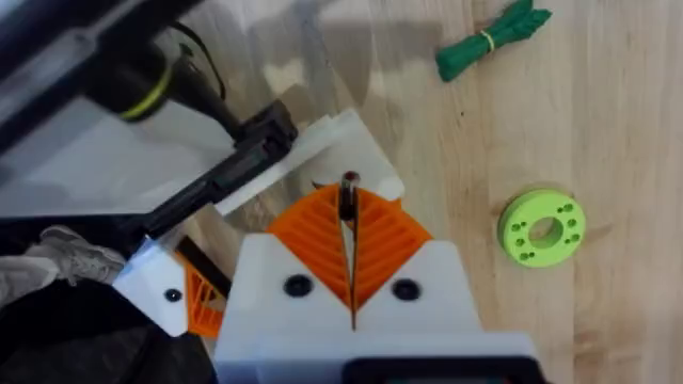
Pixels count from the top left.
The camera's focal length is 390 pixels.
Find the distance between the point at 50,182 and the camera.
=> approx. 12.3 centimeters
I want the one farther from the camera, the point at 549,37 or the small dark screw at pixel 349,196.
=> the point at 549,37
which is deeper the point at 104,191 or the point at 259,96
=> the point at 259,96
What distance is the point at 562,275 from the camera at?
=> approx. 46.2 centimeters
